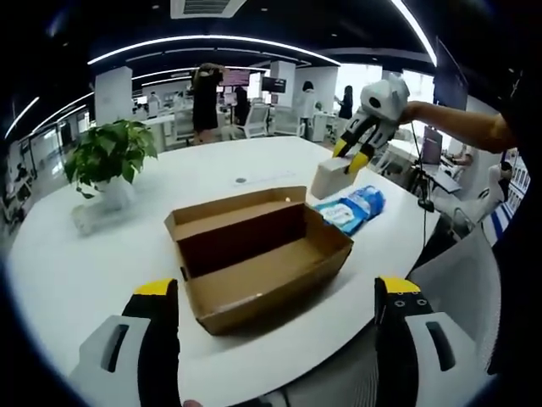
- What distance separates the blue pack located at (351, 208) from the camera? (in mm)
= 511
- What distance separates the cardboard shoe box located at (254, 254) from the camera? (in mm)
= 377
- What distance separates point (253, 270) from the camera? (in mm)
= 343
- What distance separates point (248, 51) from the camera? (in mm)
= 4180
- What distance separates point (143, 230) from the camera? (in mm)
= 393
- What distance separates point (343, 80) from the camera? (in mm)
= 4609
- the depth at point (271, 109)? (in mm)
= 2898
